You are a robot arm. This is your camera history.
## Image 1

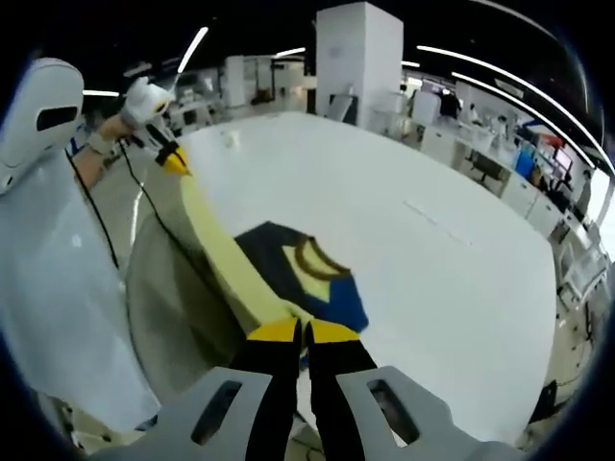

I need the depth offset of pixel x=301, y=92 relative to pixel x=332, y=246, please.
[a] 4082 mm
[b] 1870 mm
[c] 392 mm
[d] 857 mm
a
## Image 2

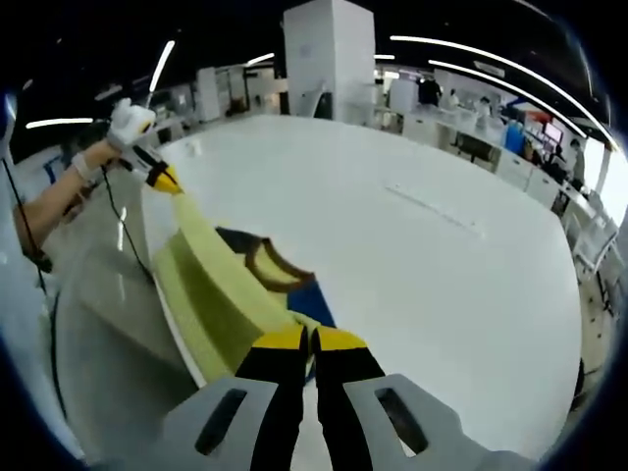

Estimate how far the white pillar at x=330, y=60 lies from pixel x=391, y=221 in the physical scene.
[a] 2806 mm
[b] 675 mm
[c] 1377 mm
a
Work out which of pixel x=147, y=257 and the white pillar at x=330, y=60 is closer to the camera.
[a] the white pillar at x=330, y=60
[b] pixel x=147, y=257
b
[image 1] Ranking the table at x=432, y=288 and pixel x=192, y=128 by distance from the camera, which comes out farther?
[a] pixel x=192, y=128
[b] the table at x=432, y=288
a
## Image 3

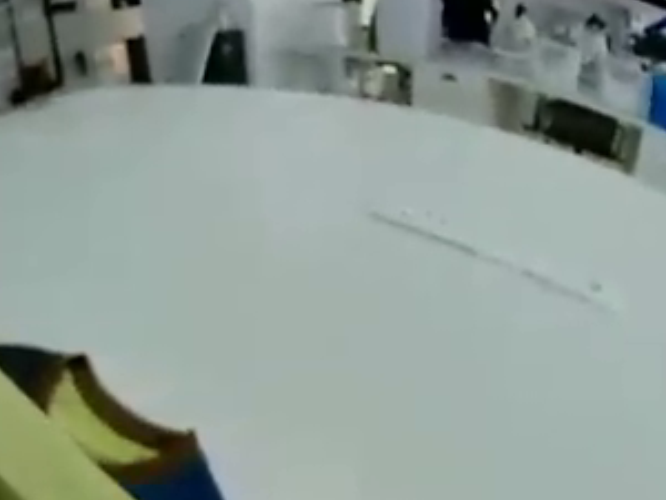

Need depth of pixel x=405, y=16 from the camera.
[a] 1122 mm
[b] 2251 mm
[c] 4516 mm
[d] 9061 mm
b
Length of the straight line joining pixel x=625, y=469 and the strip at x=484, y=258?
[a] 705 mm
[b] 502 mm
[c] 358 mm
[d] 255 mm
d
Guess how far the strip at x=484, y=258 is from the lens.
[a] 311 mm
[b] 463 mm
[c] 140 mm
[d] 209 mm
b
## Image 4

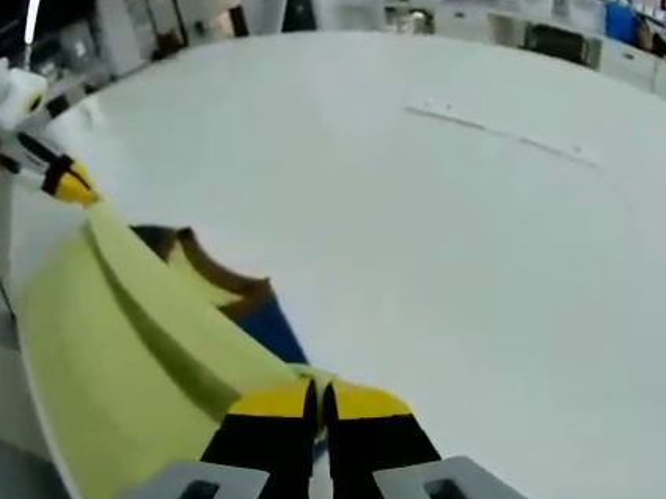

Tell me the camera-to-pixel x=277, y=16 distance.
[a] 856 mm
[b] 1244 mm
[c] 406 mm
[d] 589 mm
b
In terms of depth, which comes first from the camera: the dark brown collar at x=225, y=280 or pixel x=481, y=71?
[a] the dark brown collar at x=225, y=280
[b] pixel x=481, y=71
a
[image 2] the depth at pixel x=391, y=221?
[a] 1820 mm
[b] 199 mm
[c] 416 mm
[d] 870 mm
c
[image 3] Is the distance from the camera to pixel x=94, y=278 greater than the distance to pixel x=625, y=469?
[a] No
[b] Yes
b
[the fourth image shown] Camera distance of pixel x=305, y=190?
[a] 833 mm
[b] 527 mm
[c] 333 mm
c
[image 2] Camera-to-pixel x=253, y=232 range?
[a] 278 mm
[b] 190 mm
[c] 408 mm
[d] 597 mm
c
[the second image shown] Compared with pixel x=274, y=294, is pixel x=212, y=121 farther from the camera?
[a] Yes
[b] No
a
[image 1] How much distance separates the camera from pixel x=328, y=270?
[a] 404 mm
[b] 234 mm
a
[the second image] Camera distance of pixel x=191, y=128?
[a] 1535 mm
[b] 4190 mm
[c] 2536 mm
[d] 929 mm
b
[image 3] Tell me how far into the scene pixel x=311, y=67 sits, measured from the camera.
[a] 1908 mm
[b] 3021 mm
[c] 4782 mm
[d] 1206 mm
b
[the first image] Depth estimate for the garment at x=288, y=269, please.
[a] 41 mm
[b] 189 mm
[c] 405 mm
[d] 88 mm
c
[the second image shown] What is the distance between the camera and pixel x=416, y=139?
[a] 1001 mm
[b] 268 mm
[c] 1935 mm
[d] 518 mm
c
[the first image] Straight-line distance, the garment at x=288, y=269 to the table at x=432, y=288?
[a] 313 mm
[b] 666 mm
a
